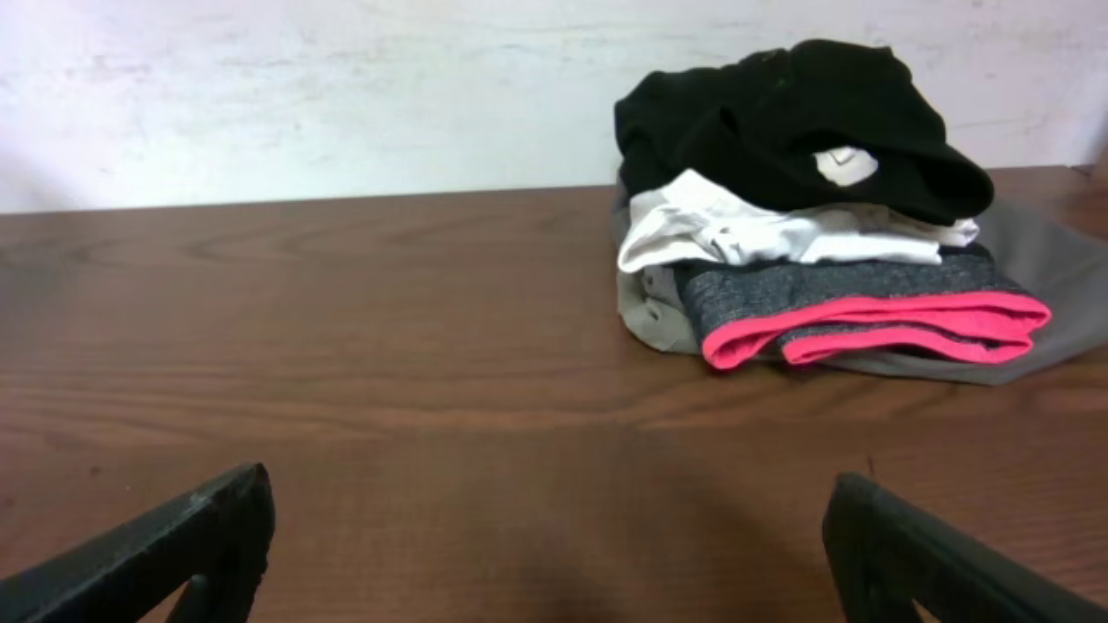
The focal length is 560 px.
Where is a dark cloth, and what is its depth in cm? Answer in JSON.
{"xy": [733, 122], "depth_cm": 31.6}
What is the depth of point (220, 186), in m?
0.600
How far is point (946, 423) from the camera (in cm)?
30.1
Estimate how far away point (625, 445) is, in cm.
30.0
